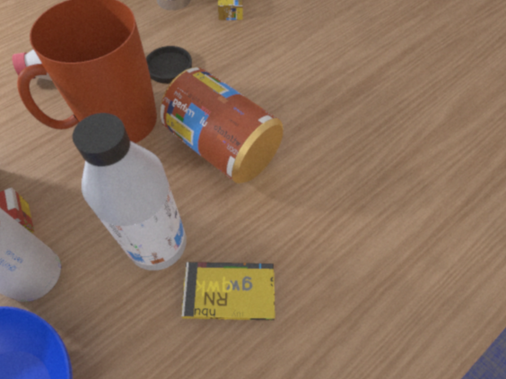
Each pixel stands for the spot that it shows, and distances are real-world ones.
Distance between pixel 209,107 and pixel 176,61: 17cm
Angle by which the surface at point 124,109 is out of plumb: 2 degrees
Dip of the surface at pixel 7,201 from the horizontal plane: 0 degrees
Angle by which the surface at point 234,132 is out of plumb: 63 degrees
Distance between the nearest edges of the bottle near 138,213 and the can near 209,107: 6cm
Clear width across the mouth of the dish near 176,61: 5cm
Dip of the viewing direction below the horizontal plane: 59 degrees
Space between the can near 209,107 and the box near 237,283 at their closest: 8cm
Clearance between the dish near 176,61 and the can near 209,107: 6cm
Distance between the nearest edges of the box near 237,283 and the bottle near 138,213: 1cm
